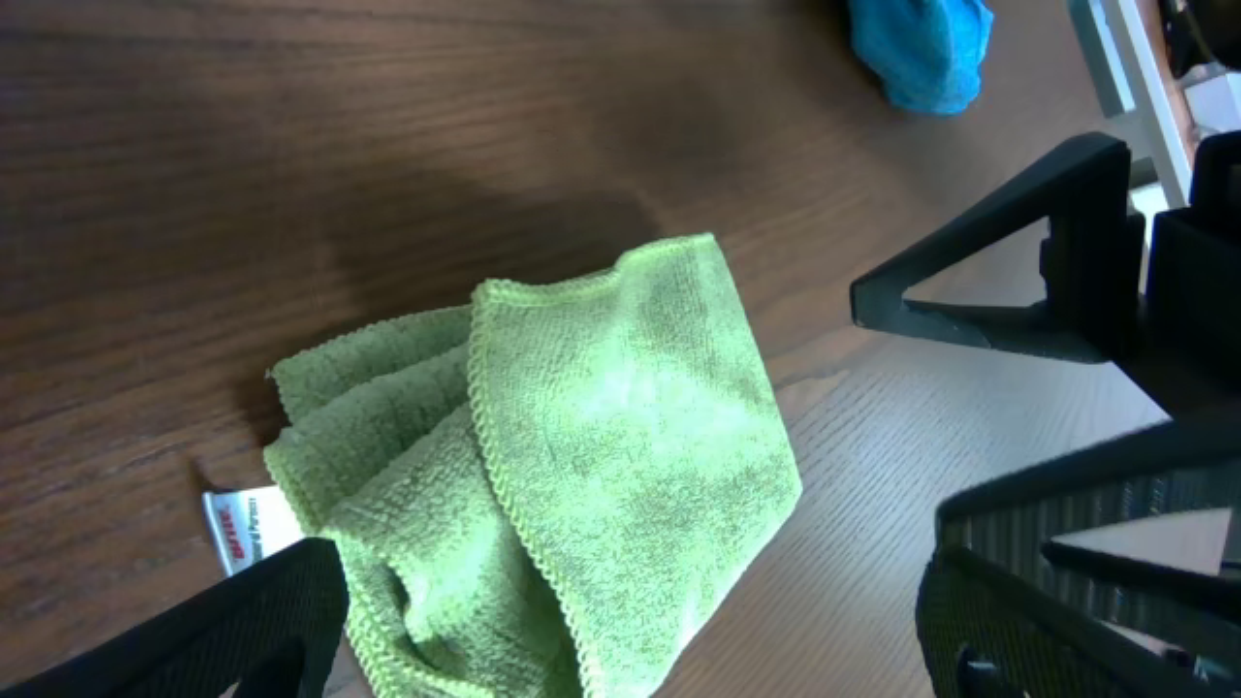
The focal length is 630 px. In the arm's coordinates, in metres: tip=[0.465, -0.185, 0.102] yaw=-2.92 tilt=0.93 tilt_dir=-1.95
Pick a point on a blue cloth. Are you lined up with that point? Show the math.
Blue cloth: at (920, 37)
Spot straight below the gripper: (458, 554)
Error right in the image: about 0.268 m
Error up in the image: about 0.289 m
Image right, in the arm's axes = (cos(yaw), sin(yaw)) = (cos(-2.92), sin(-2.92)) = (-0.976, -0.220)
Image up, in the arm's axes = (-sin(yaw), cos(yaw)) = (0.220, -0.976)
Move = error right * image right + error up * image up = 0.268 * (-0.976, -0.220) + 0.289 * (0.220, -0.976) = (-0.198, -0.341) m
Target = tip + move = (0.465, -0.185) + (-0.198, -0.341) = (0.267, -0.526) m
Length of the move = sqrt((-0.198)^2 + (-0.341)^2) = 0.394 m
Lined up (within 0.02 m)? 0.394 >= 0.02, so no
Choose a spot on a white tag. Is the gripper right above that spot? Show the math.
White tag: at (253, 520)
Spot straight below the gripper: (458, 554)
Error right in the image: about -0.037 m
Error up in the image: about 0.006 m
Image right, in the arm's axes = (cos(yaw), sin(yaw)) = (cos(-2.92), sin(-2.92)) = (-0.976, -0.220)
Image up, in the arm's axes = (-sin(yaw), cos(yaw)) = (0.220, -0.976)
Move = error right * image right + error up * image up = -0.037 * (-0.976, -0.220) + 0.006 * (0.220, -0.976) = (0.037, 0.002) m
Target = tip + move = (0.465, -0.185) + (0.037, 0.002) = (0.502, -0.183) m
Length of the move = sqrt(0.037^2 + 0.002^2) = 0.037 m
Lined up (within 0.02 m)? 0.037 >= 0.02, so no
